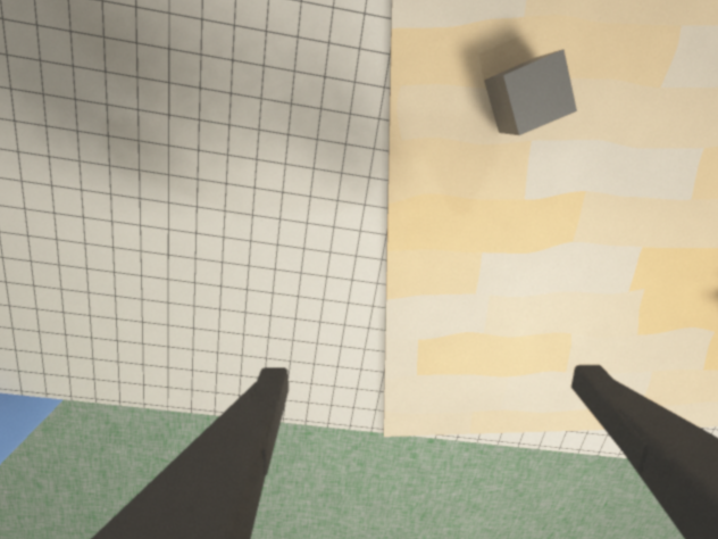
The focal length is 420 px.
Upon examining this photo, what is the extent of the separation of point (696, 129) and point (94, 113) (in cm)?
27.7

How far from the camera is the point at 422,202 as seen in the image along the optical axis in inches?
8.01

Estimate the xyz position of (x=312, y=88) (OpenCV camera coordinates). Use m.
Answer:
(-0.021, -0.081, 0.186)

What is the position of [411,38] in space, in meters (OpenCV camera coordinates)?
(0.022, -0.099, 0.178)

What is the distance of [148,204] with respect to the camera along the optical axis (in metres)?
0.202

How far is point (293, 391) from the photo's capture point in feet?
0.796

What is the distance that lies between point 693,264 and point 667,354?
5.5 cm

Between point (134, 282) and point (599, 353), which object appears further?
point (599, 353)

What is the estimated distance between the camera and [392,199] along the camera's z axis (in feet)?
0.664

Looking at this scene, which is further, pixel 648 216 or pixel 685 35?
pixel 648 216

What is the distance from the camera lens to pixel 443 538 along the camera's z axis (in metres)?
1.448

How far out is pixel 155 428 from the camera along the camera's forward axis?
124.1 centimetres

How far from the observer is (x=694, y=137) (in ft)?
0.647

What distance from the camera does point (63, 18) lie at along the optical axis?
6.84 inches

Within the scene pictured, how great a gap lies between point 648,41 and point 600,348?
0.155 meters

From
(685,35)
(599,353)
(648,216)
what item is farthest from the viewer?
(599,353)

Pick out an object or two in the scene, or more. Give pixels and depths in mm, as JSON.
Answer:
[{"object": "cube", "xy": [532, 93], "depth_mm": 165}]

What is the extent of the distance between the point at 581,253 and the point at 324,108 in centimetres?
14.8
